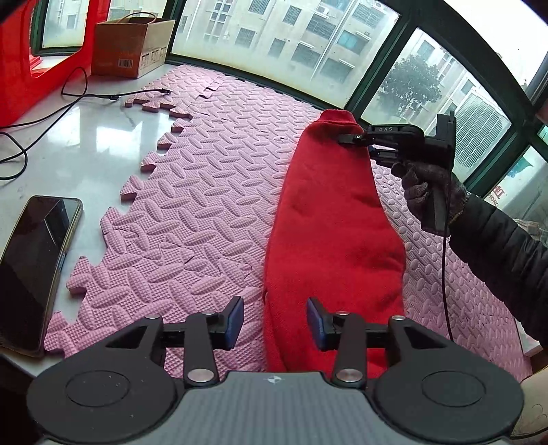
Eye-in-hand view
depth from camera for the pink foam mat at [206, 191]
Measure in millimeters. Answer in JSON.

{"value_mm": 285}

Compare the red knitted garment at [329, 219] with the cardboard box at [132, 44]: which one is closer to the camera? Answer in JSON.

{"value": "red knitted garment"}

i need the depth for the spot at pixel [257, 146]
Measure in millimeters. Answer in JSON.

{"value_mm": 390}

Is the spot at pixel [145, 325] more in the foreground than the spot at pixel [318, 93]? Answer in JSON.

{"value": true}

